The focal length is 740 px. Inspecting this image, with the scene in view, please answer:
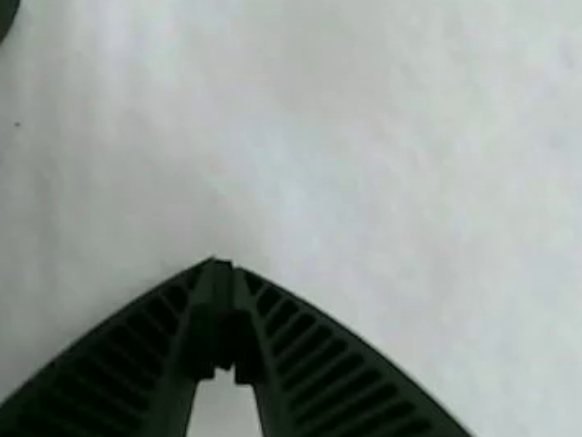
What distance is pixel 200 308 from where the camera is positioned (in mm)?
111

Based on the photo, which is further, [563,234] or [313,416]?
[563,234]

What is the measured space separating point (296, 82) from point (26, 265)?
5.9 centimetres

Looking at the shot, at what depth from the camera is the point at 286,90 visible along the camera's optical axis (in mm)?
123

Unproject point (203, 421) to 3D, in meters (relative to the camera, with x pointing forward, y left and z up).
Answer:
(0.135, 0.016, -0.037)

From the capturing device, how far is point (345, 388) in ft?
0.313

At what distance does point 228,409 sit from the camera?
5.31 inches

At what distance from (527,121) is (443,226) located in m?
0.022

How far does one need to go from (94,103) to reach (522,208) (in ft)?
0.245

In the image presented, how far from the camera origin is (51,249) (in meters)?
0.132

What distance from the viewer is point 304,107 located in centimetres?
12.3

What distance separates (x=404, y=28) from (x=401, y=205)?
0.029m

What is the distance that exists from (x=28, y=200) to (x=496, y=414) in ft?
0.295

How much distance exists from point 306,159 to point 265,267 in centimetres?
2.0

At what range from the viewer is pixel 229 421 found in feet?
0.444

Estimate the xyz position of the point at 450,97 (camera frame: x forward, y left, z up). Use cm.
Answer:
(12.1, -2.6, 2.0)

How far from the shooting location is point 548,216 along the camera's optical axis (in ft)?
0.405

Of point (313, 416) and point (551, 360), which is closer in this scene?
point (313, 416)

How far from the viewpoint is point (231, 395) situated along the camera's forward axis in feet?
0.440

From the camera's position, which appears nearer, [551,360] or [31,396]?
[31,396]

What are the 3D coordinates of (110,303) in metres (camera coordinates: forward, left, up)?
(0.133, 0.032, -0.015)
